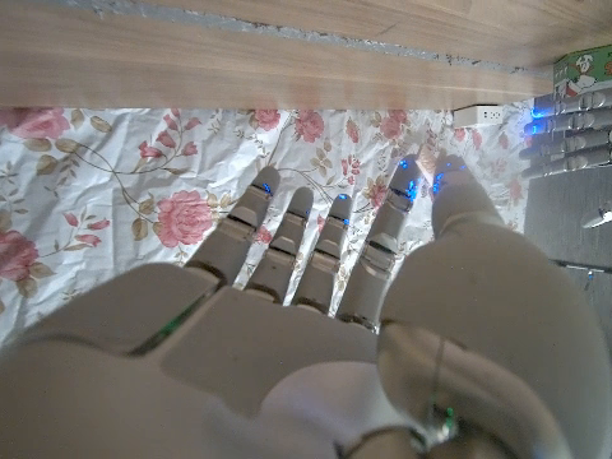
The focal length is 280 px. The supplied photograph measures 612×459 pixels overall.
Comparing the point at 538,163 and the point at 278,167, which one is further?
the point at 278,167

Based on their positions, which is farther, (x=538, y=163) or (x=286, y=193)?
(x=286, y=193)

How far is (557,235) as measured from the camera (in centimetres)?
149.5

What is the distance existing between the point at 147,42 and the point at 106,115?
0.743 ft

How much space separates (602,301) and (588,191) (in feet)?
1.939

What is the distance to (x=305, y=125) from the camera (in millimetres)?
551

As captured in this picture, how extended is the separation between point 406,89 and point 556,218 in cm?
168.0

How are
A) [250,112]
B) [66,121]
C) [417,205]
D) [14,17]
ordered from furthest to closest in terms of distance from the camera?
[417,205] > [250,112] > [66,121] > [14,17]

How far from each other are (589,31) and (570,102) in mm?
70

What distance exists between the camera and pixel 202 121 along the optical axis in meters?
0.478

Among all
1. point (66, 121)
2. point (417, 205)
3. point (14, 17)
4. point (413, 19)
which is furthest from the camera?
point (417, 205)

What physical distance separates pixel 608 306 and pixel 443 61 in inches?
75.85

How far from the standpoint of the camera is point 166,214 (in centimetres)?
46.8

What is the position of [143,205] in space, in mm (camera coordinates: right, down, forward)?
(-231, -30, 457)

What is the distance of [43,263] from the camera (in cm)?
41.5

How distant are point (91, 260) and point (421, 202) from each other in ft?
2.068

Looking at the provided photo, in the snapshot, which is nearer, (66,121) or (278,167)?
(66,121)

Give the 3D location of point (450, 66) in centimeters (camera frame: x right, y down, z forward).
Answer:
(20.0, -20.6, 36.9)

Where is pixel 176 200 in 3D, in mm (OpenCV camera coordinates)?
(-192, -39, 471)

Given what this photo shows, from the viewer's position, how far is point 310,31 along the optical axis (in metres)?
0.248

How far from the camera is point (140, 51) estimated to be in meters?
0.266

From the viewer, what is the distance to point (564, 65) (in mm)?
363

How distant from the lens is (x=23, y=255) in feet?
1.335
